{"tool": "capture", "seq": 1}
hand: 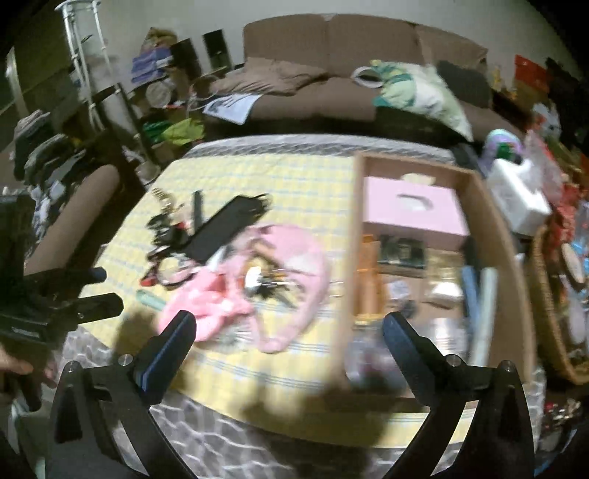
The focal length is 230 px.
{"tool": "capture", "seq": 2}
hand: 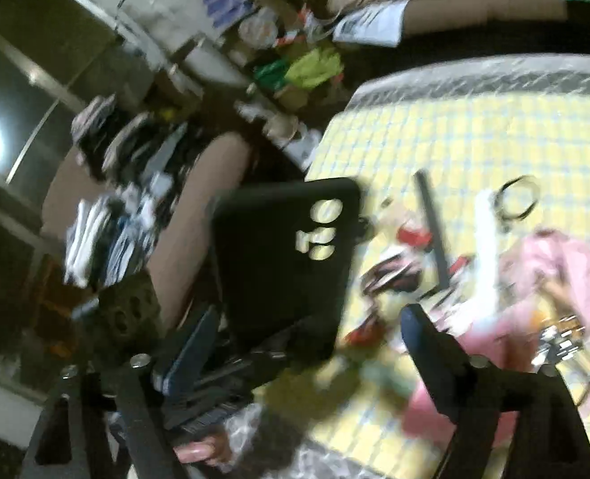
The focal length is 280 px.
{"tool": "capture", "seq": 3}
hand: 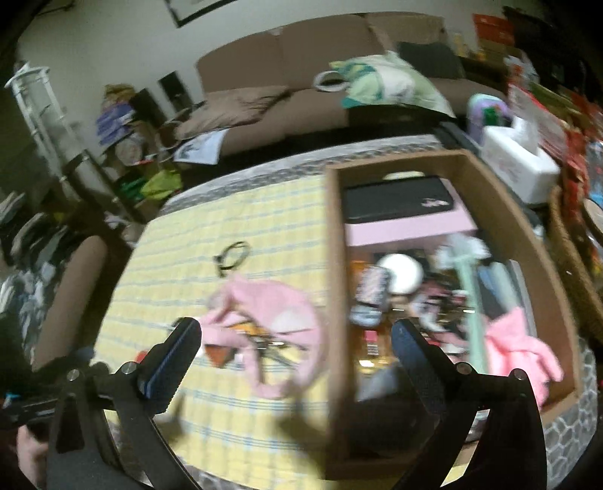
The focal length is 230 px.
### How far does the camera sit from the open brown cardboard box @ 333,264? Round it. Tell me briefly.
Estimated at 0.21 m.

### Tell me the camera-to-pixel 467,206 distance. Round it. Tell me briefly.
0.28 m, roughly.

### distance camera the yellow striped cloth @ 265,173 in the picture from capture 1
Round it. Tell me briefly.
Looks like 0.48 m.

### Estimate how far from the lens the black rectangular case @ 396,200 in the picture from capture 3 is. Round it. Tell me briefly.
The depth is 0.30 m.

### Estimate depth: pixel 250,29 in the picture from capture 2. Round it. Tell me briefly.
Roughly 1.22 m.

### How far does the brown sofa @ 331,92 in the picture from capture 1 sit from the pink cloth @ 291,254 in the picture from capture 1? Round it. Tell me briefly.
Approximately 0.98 m.

